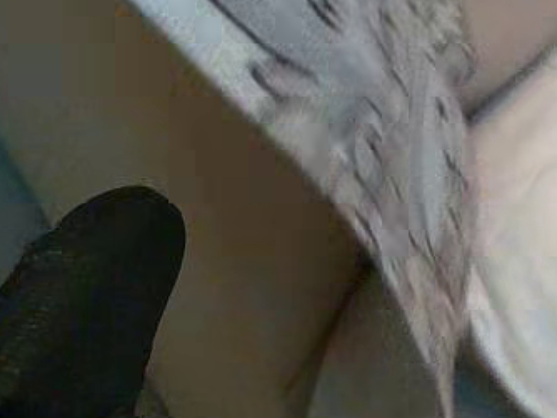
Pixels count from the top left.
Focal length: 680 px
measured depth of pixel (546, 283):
30.5cm
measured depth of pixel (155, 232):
9.7cm
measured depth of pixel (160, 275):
9.7cm
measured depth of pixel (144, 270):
9.0cm
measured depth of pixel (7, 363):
6.4cm
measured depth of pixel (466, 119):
36.8cm
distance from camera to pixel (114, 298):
7.9cm
